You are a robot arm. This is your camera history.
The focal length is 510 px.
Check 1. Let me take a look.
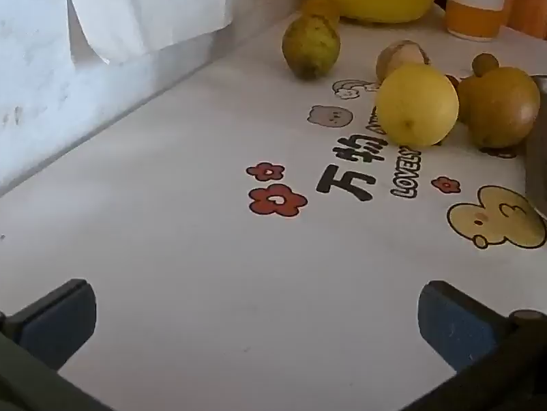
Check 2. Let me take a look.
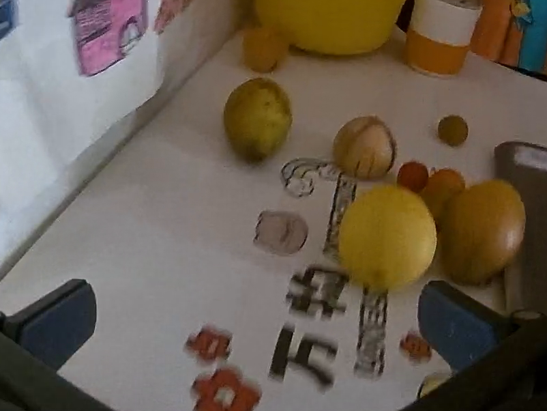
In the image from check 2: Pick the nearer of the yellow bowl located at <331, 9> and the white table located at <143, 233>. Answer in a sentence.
When the yellow bowl located at <331, 9> and the white table located at <143, 233> are compared by distance to the camera, the closer is the white table.

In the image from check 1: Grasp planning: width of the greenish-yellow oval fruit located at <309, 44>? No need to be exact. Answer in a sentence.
Width-wise, the greenish-yellow oval fruit located at <309, 44> comes in at 5 cm.

